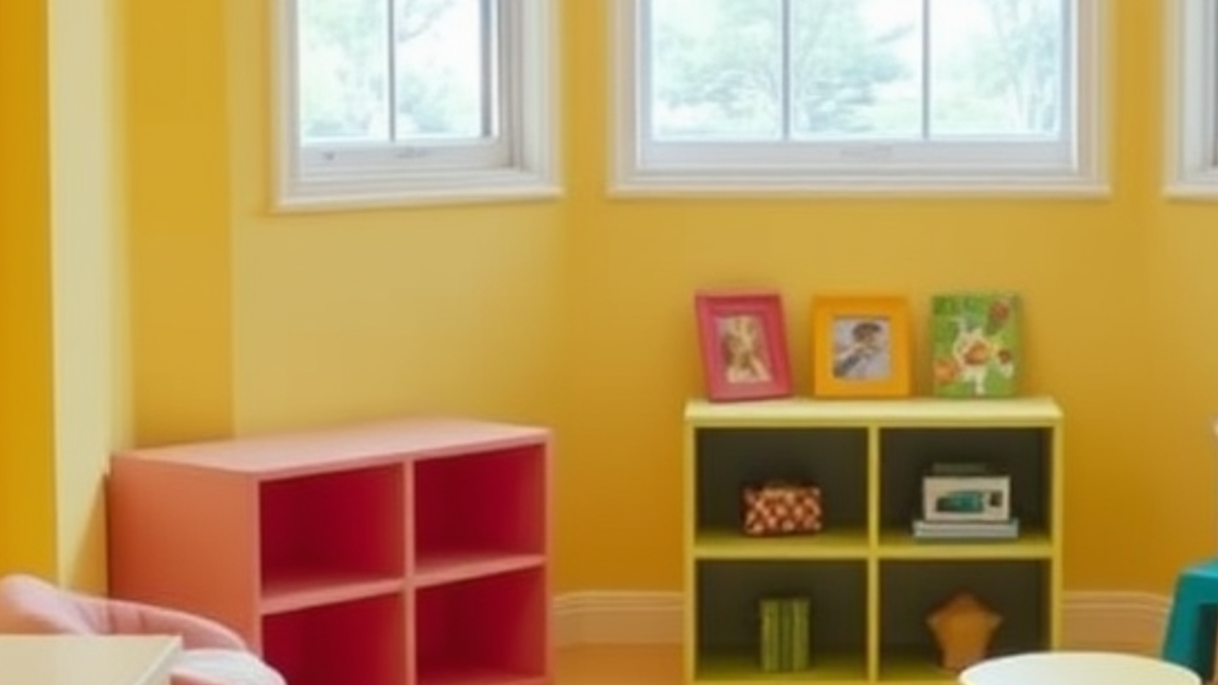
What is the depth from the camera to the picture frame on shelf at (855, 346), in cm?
669.9
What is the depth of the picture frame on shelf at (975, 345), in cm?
670.3
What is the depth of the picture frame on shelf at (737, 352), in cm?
667.6
